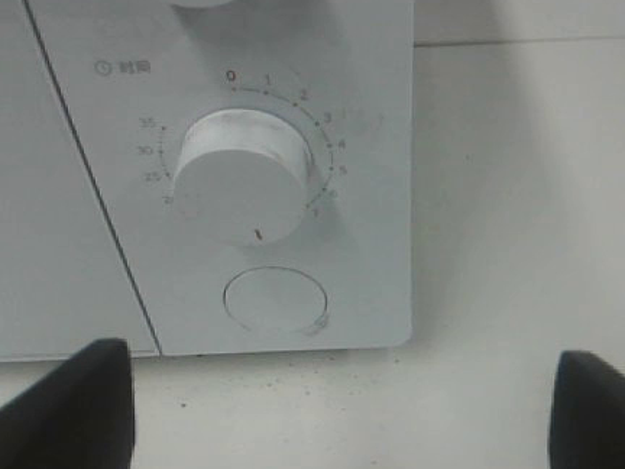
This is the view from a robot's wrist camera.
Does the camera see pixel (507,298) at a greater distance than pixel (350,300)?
Yes

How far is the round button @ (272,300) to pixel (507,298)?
0.11 meters

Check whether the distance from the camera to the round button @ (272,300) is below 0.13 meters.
No

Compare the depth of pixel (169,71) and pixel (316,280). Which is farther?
Pixel (316,280)

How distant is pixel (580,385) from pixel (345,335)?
0.15 meters

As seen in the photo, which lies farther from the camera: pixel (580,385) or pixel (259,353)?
Pixel (259,353)

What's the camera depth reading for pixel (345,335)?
0.26 meters

